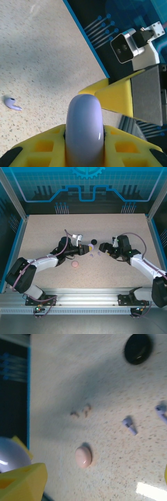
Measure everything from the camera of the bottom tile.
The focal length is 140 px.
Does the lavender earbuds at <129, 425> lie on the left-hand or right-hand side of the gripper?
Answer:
right
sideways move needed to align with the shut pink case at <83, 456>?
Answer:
left: 4.6 cm
